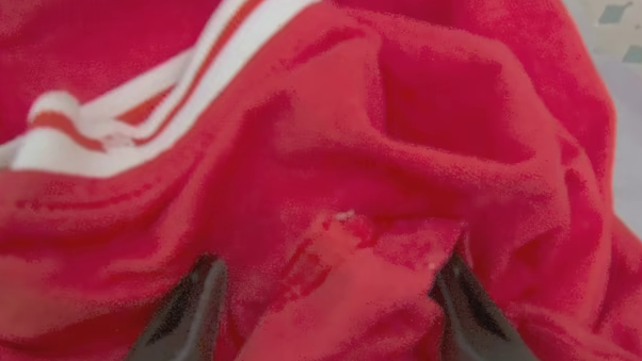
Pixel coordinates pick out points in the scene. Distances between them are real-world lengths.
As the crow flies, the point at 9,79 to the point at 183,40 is 3.9 cm.
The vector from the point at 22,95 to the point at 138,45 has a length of 2.7 cm.
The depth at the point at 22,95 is 11.5 cm.
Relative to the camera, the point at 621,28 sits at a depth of 13.4 cm.
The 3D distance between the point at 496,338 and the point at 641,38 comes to 9.2 cm.
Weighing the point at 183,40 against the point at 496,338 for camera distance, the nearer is the point at 496,338.
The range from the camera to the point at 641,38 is 13.1 cm.
